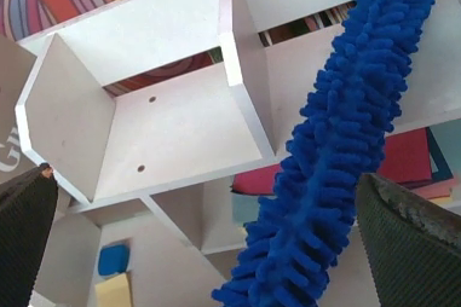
[request] Robot, how far are your fingertips from the bookshelf near [161, 146]? Report lengths in centimetres. Digits only.
[reply] 32.6
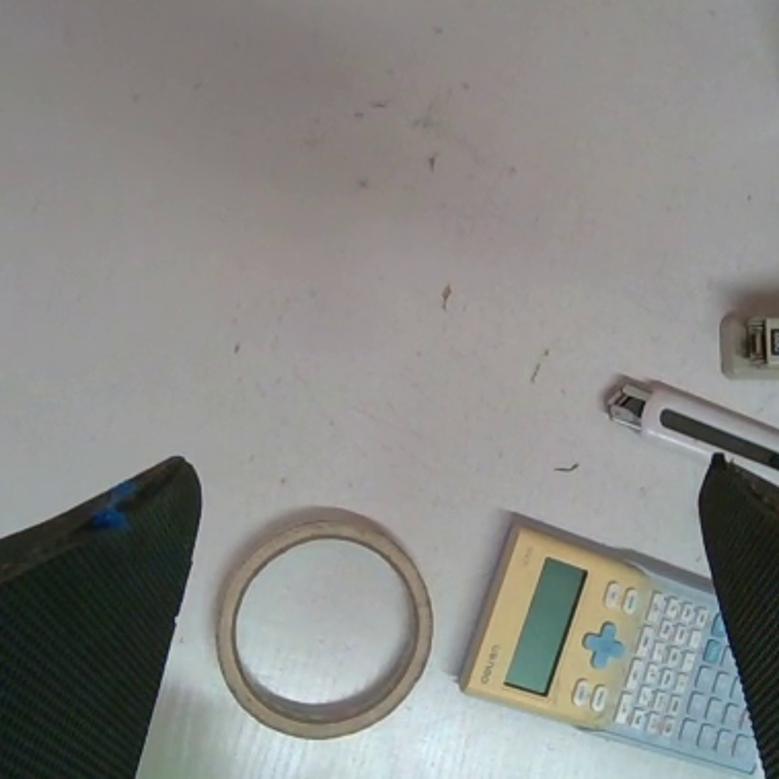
[request] Robot, how far are your fingertips from the calculator? Report lengths in centimetres. Digits only.
[reply] 25.4
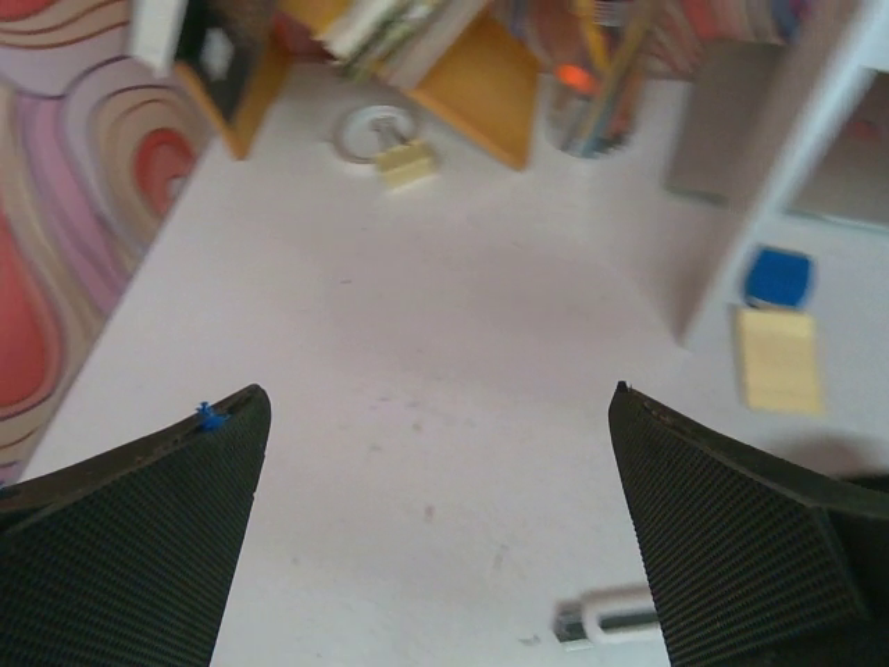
[request] Robot, how far are your fingertips from the yellow sticky note? Report lengths in centimetres. Digits only.
[reply] 34.9
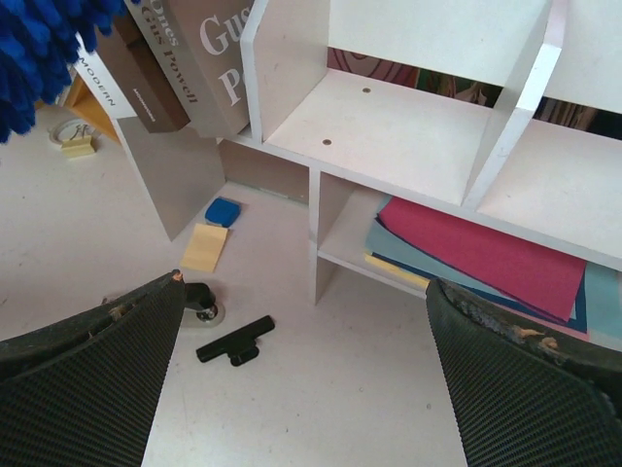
[request] Robot, how far are your fingertips from the yellow sticky note near [204, 248]? Report lengths in centimetres. Digits only.
[reply] 44.8
